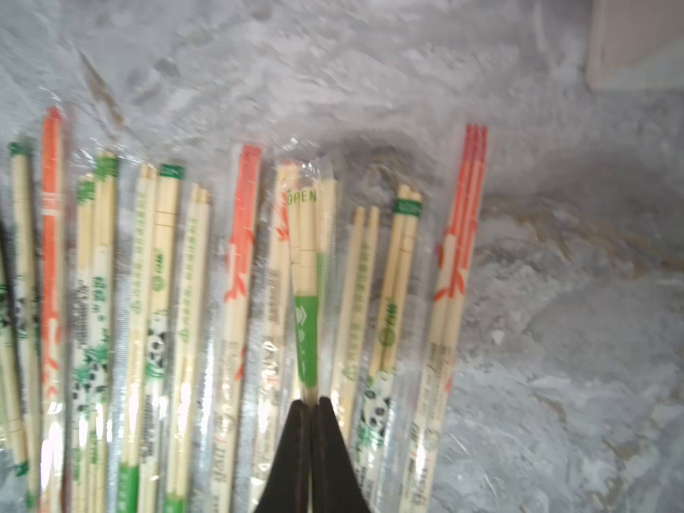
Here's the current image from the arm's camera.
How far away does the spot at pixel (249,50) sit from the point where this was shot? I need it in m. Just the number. 0.14
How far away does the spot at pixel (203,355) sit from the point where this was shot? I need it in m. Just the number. 0.15
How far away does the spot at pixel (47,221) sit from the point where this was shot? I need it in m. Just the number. 0.15
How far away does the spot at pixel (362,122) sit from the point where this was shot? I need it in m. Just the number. 0.14
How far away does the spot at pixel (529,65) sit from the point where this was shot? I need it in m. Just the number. 0.13
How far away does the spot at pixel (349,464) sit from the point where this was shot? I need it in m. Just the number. 0.07
